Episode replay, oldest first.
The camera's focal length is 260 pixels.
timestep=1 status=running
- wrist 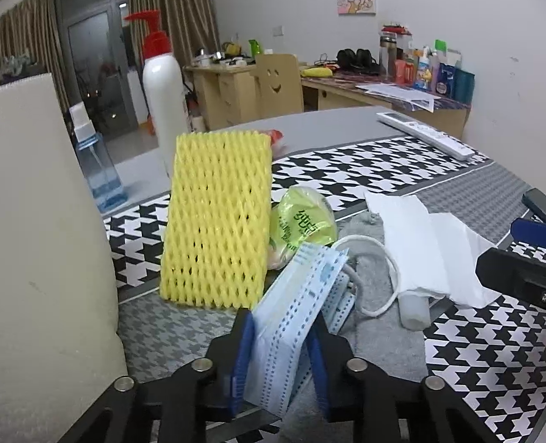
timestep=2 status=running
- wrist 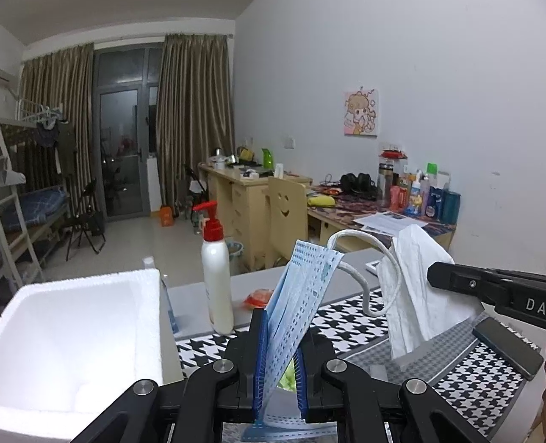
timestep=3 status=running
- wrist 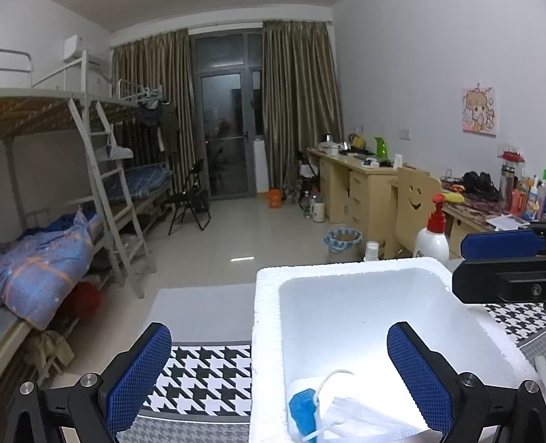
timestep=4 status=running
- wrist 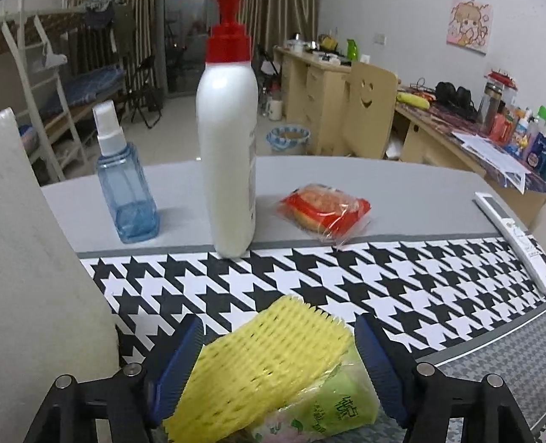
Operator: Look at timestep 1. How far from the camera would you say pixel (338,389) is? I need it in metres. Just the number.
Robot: 0.065
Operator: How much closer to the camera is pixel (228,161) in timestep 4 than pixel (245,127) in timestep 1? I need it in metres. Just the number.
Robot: 0.262
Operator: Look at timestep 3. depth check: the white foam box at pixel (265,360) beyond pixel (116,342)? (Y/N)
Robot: N
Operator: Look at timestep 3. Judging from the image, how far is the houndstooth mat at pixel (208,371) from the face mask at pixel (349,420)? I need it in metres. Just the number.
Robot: 0.194
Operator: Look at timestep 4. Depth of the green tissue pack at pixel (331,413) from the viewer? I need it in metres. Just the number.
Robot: 0.103
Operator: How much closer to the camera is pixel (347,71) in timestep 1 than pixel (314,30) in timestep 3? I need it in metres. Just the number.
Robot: 2.004
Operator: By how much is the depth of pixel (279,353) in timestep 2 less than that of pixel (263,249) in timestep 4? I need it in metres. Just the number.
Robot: 0.133
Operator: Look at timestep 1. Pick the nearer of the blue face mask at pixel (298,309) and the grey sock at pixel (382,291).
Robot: blue face mask
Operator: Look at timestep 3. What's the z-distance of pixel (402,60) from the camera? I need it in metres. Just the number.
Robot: 1.838
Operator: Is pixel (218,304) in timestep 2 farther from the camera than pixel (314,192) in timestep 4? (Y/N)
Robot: Y
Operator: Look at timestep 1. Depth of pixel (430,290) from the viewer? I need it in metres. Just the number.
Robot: 0.131
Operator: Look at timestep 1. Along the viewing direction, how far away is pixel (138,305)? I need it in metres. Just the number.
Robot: 0.161
